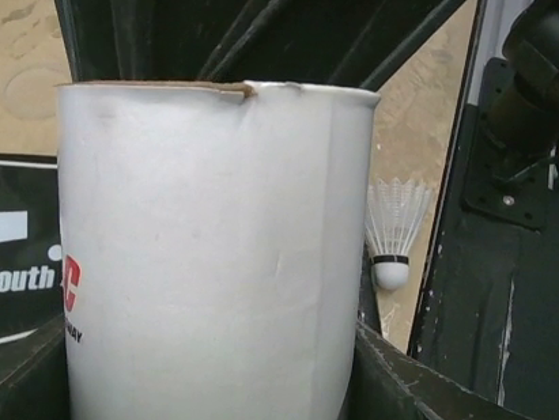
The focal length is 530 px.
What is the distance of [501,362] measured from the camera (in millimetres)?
390

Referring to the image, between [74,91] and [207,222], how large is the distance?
30 millimetres

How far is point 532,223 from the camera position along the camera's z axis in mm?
458

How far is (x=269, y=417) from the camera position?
0.09 m

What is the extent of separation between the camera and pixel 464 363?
38.6cm

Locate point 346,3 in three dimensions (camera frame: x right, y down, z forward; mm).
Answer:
(11, -35, 92)

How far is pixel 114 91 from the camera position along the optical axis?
0.08 meters

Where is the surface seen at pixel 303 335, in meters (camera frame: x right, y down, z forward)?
(0.004, 0.021, 0.089)

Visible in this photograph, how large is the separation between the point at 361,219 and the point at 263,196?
0.082 ft

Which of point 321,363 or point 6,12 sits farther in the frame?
point 6,12

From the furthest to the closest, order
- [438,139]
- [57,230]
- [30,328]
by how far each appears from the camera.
[438,139] → [57,230] → [30,328]

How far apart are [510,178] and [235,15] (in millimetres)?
443

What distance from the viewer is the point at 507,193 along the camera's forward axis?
47.1cm

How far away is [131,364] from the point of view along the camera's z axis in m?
0.09

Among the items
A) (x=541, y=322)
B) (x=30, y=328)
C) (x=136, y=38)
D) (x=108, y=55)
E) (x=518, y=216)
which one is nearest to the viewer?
(x=136, y=38)

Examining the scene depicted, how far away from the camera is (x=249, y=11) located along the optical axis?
0.08 meters

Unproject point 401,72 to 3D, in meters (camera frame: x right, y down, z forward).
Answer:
(0.123, -0.139, 0.552)

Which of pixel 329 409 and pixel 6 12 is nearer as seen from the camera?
pixel 329 409

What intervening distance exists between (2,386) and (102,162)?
1.62 inches

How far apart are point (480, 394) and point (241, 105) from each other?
0.36 metres

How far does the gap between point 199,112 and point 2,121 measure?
43.9 centimetres

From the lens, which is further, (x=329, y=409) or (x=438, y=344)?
(x=438, y=344)

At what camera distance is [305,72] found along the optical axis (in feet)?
0.31
